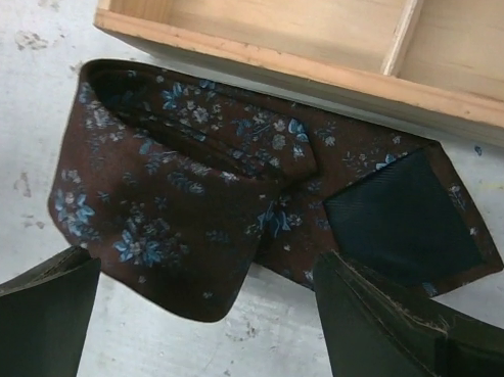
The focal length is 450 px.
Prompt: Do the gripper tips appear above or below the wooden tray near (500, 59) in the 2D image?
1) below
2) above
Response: 1

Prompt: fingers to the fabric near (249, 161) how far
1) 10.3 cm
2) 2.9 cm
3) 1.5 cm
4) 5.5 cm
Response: 4

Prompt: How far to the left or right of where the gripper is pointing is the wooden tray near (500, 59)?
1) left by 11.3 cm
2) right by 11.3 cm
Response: 2

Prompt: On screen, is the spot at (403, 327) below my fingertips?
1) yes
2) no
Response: 1

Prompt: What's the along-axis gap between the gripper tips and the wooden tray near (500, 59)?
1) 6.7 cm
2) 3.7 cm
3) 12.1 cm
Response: 1

